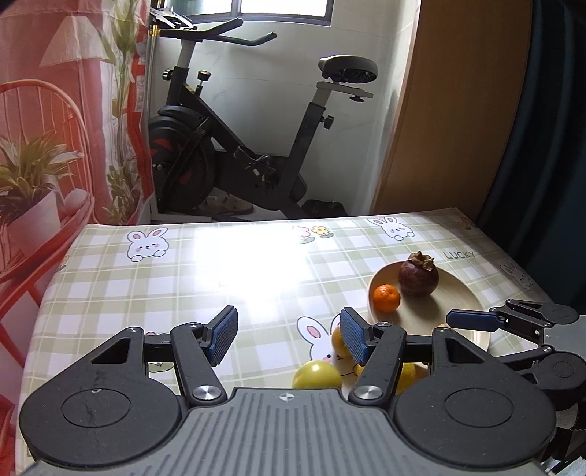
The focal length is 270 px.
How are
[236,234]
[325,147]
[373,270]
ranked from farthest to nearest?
[325,147], [236,234], [373,270]

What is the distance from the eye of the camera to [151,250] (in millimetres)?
386

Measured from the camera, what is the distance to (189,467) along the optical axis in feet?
0.118

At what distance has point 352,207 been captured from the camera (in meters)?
1.444

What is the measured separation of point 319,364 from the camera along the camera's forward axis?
23.2 cm

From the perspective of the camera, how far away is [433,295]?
36.3cm

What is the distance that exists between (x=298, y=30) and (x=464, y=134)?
867mm

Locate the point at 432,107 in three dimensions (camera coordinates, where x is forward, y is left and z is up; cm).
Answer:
(52.3, -34.1, 33.0)

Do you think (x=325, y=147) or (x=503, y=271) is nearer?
(x=503, y=271)

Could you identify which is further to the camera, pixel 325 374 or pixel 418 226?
pixel 418 226

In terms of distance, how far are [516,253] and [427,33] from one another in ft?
1.924

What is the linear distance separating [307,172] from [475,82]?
969 mm

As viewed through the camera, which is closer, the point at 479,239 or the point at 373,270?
the point at 373,270

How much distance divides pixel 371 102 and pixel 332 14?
1.615ft

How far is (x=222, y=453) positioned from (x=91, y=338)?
0.312 metres

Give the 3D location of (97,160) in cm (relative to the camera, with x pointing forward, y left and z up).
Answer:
(57.6, 50.3, 23.0)

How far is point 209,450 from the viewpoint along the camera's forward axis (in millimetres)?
41

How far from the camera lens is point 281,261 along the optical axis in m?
0.402

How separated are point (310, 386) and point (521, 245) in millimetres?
671

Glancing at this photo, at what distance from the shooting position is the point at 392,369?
0.067m

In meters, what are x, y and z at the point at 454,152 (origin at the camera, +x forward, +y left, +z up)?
(0.571, -0.419, 0.239)

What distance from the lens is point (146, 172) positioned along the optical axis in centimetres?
99.7

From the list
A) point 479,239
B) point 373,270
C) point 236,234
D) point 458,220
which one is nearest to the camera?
point 373,270
